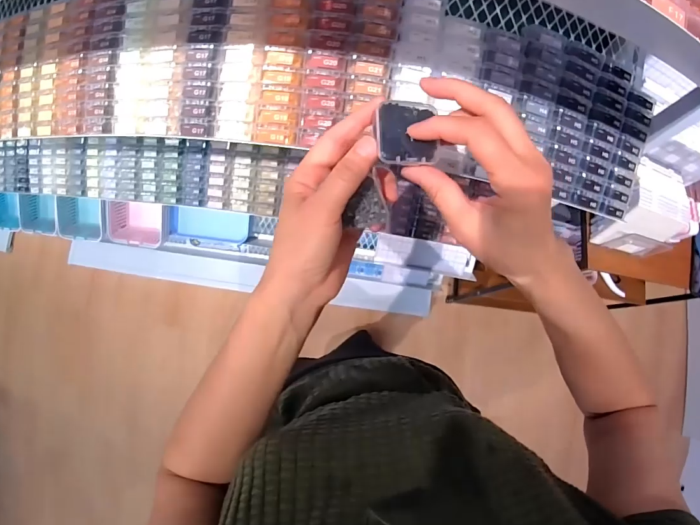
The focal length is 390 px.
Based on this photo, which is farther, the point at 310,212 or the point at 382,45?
the point at 382,45

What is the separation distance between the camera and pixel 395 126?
0.257 m

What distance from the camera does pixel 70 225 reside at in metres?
0.804

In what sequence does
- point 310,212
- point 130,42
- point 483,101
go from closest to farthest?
point 483,101 < point 310,212 < point 130,42

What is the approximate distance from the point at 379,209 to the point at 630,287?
3.069ft

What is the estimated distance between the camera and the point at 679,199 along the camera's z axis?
1.535ft

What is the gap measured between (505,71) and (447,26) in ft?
0.239

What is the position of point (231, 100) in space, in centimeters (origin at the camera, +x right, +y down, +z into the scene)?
(-12.0, -16.6, 36.2)

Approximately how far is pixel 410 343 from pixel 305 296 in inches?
45.70

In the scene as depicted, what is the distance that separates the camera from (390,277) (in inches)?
47.86

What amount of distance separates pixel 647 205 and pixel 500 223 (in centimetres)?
42.9

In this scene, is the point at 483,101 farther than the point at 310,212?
No

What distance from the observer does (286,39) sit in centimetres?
33.9

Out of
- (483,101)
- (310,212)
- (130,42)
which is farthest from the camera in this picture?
(130,42)

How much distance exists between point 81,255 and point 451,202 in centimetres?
146.9

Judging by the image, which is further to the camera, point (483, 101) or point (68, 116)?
point (68, 116)

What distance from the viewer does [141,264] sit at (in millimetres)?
1328

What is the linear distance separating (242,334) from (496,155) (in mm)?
214

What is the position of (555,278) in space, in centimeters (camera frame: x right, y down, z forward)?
(14.8, 1.0, 25.5)

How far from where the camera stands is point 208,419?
284 millimetres

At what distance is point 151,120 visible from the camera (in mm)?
364

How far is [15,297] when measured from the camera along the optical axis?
3.893ft

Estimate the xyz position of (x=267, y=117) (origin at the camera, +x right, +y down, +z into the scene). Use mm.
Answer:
(-82, -144, 364)
